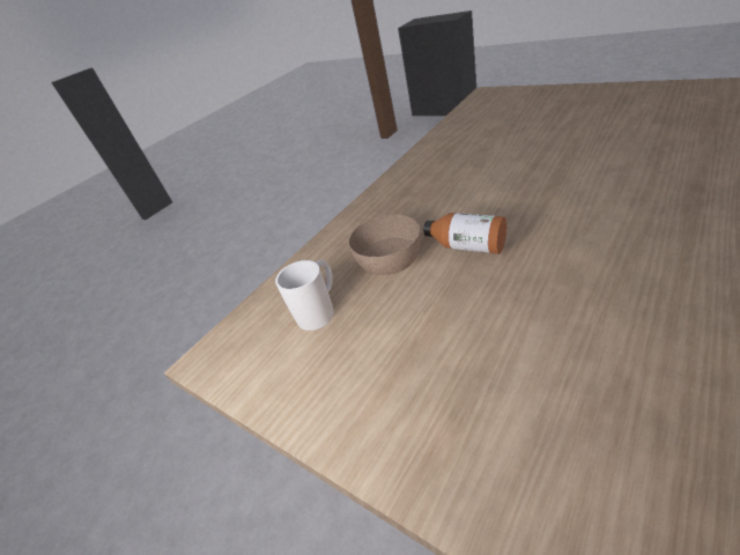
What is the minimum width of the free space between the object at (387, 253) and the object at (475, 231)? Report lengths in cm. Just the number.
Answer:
0.7
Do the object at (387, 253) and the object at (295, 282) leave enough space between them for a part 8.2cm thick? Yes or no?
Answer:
no
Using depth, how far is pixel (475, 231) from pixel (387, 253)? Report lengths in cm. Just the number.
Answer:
17.2
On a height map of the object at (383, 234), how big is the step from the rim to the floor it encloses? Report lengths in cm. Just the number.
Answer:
4.7
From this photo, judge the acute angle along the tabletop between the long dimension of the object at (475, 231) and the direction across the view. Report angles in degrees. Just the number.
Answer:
28
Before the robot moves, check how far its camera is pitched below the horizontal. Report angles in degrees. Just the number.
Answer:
38
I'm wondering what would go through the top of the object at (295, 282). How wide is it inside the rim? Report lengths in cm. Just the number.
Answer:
6.5
